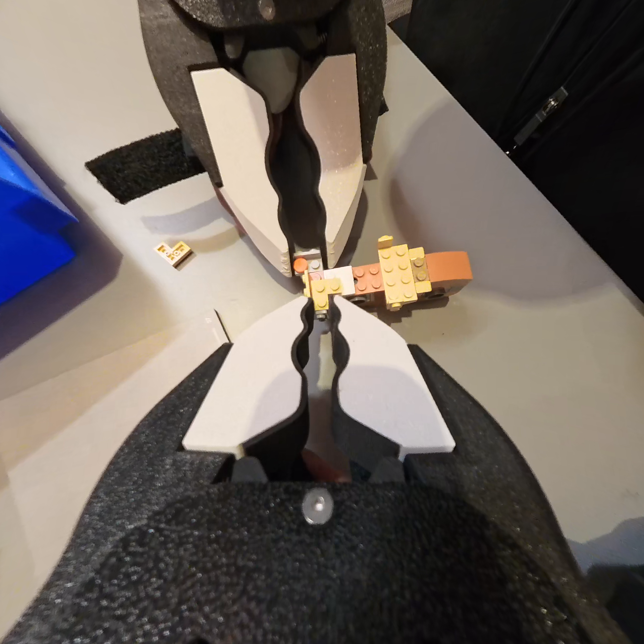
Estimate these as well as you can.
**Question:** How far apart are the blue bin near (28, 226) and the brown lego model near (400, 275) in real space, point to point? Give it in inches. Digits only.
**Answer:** 7

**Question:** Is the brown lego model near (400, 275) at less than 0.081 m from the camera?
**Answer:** No

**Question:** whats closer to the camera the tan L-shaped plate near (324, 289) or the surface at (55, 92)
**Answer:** tan L-shaped plate near (324, 289)

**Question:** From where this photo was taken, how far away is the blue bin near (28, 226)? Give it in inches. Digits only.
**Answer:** 5

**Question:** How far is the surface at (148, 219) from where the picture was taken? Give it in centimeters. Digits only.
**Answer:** 18

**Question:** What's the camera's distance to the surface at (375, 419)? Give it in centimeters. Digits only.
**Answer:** 7

